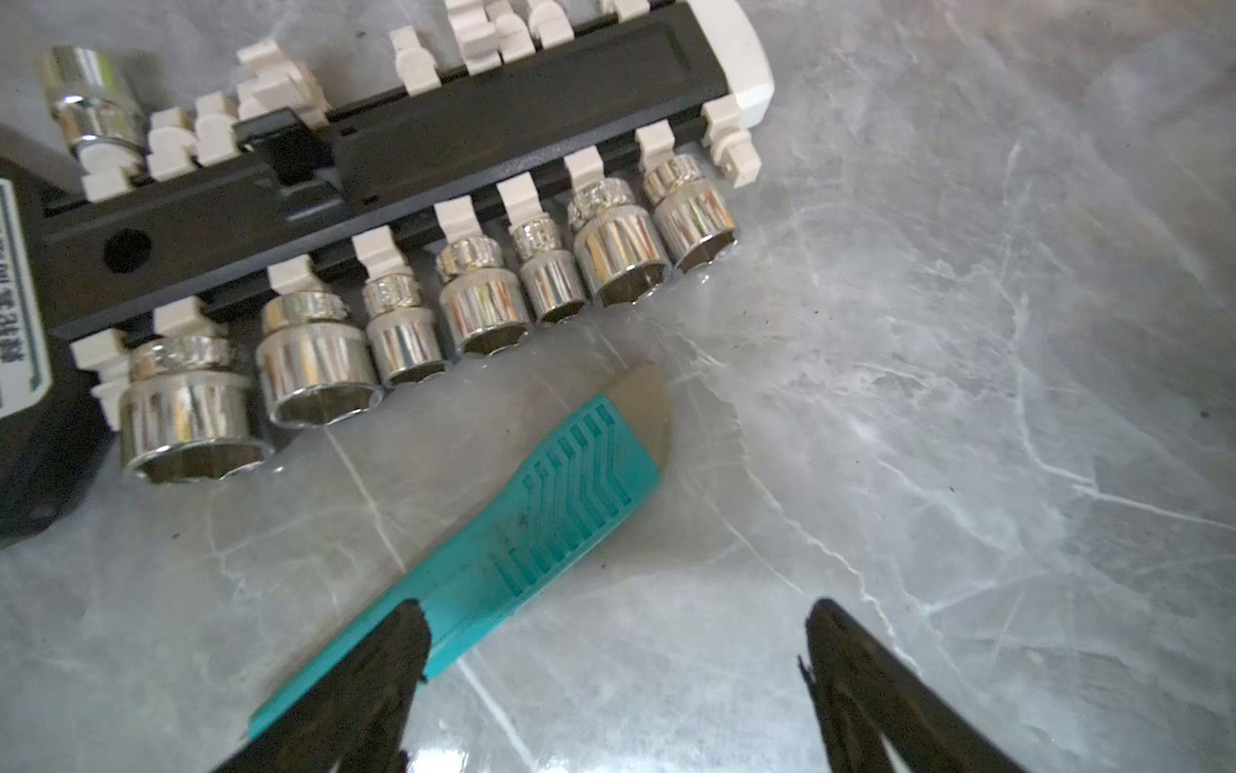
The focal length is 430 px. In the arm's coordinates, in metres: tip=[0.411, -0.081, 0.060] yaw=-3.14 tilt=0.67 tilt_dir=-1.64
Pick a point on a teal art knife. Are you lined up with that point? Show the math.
Teal art knife: pixel (535, 529)
Spot straight below the gripper: (606, 577)
Error right in the image ≈ -0.022 m
Error up in the image ≈ 0.016 m
Image right, in the arm's axes = (cos(yaw), sin(yaw)) = (cos(-3.14), sin(-3.14)) = (-1.000, -0.002)
Image up, in the arm's axes = (-sin(yaw), cos(yaw)) = (0.002, -1.000)
Move = error right × image right + error up × image up = -0.022 × (-1.000, -0.002) + 0.016 × (0.002, -1.000) = (0.022, -0.016) m
New position = tip + move = (0.411, -0.081) + (0.022, -0.016) = (0.433, -0.097) m
Distance to move = √(0.022² + (-0.016)²) = 0.027 m
Lined up (within 0.02 m)? 0.027 ≥ 0.02, so no
